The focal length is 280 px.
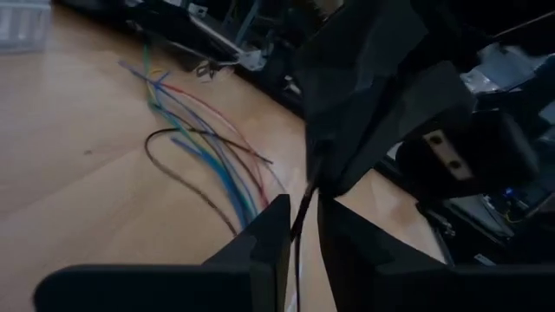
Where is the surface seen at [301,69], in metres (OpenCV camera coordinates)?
(0.011, -0.046, 0.147)

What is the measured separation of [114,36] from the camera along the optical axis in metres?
0.357

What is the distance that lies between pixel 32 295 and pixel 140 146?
129 mm

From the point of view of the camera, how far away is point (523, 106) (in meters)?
0.426

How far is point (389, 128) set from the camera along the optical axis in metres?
0.113

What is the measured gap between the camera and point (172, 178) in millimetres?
221

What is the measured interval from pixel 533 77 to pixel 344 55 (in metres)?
0.466

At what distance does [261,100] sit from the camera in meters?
0.472

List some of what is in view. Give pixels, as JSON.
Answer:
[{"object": "ziptie", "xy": [299, 220]}]

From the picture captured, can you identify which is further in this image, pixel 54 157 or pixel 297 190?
pixel 297 190

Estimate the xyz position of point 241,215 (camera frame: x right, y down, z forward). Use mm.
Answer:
(-31, 47, 233)

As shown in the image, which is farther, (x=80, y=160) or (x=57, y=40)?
(x=57, y=40)

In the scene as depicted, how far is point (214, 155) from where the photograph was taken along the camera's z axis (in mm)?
276

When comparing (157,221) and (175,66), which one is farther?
(175,66)

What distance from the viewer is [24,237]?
13.6 cm

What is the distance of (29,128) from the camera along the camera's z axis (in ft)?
0.604

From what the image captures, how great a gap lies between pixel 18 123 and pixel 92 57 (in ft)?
0.458
